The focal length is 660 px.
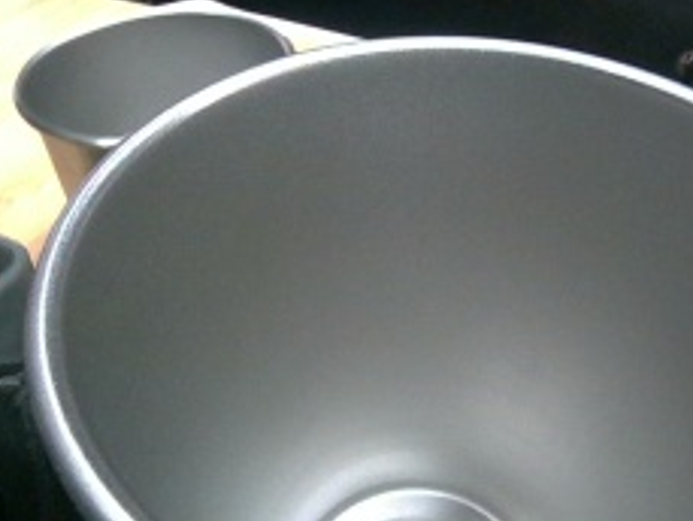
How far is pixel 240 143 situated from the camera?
84 millimetres

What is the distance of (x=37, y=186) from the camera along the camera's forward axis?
29.0 centimetres

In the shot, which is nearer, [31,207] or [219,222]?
[219,222]

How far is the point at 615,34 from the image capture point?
103.6cm

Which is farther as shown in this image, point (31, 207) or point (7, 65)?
point (7, 65)

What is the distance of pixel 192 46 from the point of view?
0.224m

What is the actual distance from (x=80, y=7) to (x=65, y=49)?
0.828 ft

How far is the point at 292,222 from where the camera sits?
9.3cm

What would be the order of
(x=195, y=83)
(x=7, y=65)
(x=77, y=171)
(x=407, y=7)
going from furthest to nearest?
(x=407, y=7) → (x=7, y=65) → (x=195, y=83) → (x=77, y=171)

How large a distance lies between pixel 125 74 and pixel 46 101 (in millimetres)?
32

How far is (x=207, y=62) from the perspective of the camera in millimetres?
225

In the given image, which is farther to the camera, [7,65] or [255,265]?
[7,65]

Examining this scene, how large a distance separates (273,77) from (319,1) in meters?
1.315

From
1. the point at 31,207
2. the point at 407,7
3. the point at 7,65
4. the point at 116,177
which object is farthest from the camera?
the point at 407,7

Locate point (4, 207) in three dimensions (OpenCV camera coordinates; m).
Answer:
(-0.142, -0.022, 0.280)

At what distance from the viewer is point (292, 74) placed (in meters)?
0.084

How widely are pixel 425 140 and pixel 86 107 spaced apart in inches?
6.10

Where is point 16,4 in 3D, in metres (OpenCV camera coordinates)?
(-0.209, -0.163, 0.425)

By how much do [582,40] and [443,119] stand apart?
1.104 m

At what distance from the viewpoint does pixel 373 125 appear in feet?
0.300

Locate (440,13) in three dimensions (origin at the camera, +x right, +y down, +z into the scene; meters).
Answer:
(0.171, -0.446, 1.179)

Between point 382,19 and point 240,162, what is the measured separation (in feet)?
4.110

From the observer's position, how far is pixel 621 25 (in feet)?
3.356
